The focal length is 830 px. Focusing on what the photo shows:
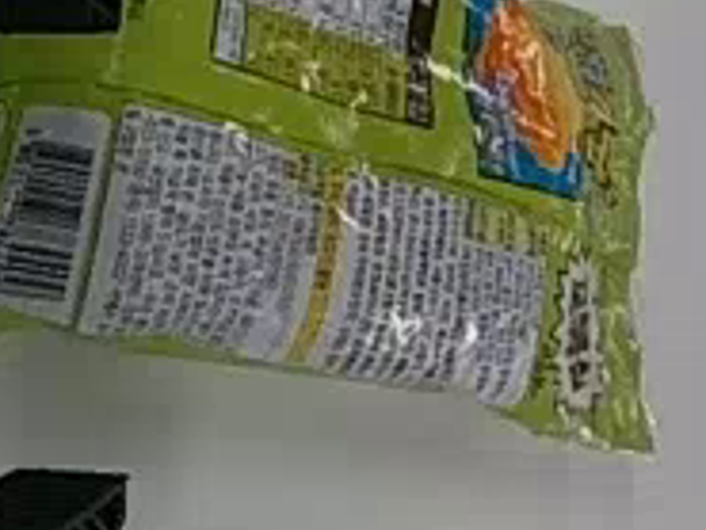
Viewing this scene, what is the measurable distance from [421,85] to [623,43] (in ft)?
0.383

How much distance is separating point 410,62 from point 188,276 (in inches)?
3.59

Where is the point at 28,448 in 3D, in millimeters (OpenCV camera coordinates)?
(-82, 47, 220)

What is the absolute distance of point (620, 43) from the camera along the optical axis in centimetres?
30.8

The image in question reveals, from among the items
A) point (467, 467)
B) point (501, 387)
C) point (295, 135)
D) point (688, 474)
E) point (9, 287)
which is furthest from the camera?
point (688, 474)

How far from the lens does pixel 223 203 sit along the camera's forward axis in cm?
20.0

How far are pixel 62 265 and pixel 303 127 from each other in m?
0.068

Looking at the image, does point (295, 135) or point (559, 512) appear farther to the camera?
point (559, 512)

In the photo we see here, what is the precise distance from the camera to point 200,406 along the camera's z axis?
0.241 m

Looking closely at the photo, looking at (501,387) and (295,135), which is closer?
(295,135)

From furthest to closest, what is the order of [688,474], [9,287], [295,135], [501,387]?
1. [688,474]
2. [501,387]
3. [295,135]
4. [9,287]

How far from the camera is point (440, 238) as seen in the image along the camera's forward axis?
0.228 metres

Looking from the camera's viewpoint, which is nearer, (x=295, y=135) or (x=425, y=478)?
(x=295, y=135)

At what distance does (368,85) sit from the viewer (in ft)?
0.753

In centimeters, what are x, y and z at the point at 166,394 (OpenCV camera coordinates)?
(-5.1, 3.6, 23.8)

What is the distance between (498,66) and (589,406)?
0.367ft

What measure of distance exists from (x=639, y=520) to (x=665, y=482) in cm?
2.1

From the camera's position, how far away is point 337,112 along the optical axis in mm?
223

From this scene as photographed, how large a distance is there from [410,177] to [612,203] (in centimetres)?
8.9

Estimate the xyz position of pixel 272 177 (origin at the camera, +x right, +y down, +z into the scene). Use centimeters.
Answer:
(-1.9, -2.2, 20.7)

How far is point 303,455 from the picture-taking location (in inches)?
9.87

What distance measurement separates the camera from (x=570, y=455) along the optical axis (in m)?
0.295

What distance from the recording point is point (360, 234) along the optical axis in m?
0.216
